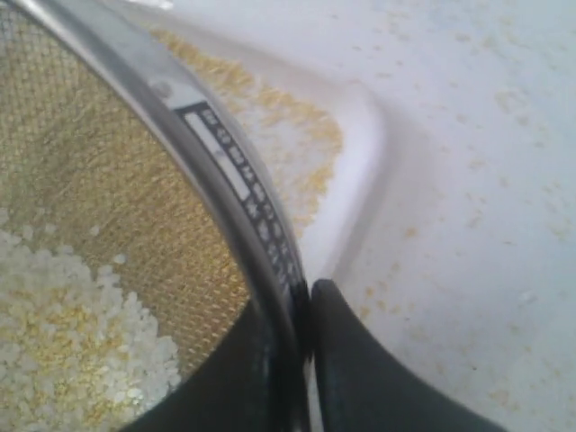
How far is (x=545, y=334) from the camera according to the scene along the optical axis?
18.4cm

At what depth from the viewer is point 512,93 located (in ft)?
0.576

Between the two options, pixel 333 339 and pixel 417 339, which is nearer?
pixel 333 339

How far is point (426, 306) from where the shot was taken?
0.624ft

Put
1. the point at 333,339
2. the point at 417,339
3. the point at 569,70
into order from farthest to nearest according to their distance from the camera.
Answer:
the point at 417,339, the point at 569,70, the point at 333,339

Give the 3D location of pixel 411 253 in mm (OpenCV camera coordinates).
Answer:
(53, 23, 188)

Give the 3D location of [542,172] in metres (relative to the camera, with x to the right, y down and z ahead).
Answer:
(0.101, -0.010, 0.177)

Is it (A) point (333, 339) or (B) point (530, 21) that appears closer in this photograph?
(A) point (333, 339)

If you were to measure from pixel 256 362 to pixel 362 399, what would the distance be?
0.021 m

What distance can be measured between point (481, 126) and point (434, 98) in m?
0.022

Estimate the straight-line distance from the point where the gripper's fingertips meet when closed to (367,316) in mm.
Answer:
84

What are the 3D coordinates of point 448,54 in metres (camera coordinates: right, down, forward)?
(0.064, -0.057, 0.177)

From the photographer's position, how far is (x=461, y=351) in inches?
7.48

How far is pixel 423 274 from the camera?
189 mm

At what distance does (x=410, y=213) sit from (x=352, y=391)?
0.128 metres

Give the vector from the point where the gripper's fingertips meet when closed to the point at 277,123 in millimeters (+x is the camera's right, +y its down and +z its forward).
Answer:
(-5, -64, 63)

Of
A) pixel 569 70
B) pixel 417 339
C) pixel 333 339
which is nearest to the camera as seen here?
pixel 333 339

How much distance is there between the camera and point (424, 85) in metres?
0.180

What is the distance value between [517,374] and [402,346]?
4.8cm

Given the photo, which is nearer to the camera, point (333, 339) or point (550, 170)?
point (333, 339)

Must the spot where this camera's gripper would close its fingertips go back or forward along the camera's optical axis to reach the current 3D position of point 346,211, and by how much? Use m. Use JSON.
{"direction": "forward", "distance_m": 0.066}

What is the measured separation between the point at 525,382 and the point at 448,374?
0.101ft

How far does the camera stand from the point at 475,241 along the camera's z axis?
18.4 centimetres

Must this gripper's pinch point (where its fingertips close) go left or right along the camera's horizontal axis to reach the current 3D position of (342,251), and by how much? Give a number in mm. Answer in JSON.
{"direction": "right", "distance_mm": 22}

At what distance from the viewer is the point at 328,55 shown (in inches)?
7.13

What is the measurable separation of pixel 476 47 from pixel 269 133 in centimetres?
8.8

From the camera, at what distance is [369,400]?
64 mm
